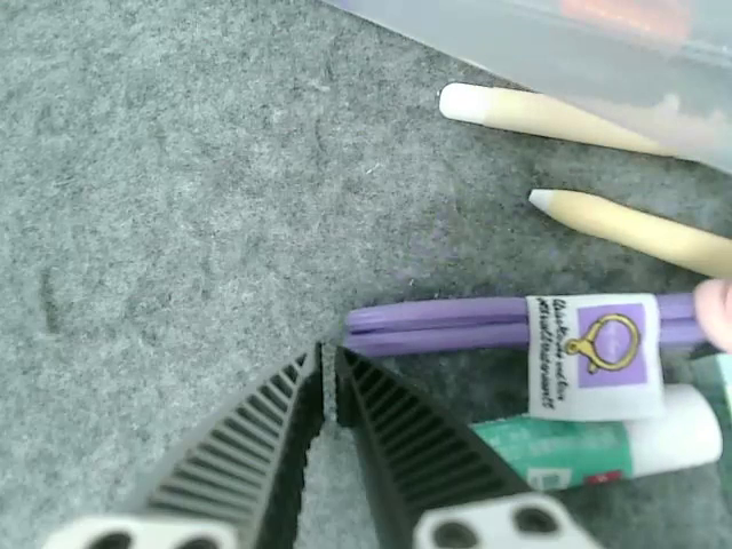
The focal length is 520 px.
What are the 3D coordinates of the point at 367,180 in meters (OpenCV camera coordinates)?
(0.001, -0.031, 0.172)

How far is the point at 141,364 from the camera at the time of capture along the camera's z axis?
0.165m

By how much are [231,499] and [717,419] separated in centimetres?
12.3

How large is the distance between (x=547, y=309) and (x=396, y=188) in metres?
0.063

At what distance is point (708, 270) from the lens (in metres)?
0.146

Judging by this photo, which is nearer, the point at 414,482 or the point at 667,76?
the point at 414,482

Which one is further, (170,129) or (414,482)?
(170,129)

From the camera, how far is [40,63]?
0.201 meters

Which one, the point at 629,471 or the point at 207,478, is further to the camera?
the point at 629,471

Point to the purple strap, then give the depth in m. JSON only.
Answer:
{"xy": [435, 324], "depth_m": 0.146}

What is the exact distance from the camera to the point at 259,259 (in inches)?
6.66

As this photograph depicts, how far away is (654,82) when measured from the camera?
0.168 metres

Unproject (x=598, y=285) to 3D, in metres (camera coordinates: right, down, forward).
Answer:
(0.069, 0.003, 0.154)

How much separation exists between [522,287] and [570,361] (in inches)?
1.25

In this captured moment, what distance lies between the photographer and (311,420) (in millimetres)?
116

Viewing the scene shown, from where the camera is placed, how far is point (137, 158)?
0.605 ft

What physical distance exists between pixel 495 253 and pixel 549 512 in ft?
0.322

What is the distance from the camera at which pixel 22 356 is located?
0.170 metres
